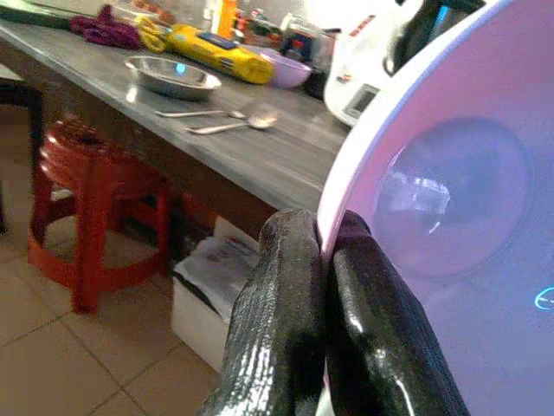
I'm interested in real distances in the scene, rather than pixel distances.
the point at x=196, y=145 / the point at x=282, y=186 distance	5 inches
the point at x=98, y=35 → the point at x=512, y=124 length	33 inches
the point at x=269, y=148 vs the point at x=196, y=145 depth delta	3 inches
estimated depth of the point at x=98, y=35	29 inches
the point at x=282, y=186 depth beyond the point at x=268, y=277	13 inches
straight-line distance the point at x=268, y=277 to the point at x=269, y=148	18 inches
